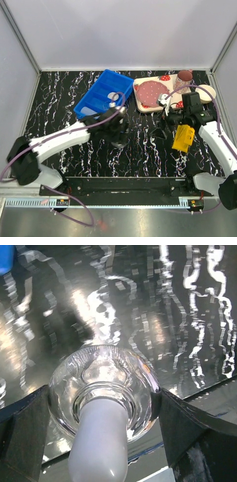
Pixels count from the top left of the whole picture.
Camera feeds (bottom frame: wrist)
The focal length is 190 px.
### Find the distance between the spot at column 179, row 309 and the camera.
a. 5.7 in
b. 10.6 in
b

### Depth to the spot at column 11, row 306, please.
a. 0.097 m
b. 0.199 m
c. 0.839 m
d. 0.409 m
b

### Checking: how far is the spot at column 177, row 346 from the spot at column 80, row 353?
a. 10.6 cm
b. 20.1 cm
b

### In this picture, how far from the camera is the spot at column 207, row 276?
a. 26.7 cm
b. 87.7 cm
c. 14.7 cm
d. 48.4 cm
a

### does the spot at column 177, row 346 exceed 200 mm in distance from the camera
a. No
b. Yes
b

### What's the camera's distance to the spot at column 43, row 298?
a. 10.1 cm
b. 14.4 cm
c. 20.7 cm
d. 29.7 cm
c

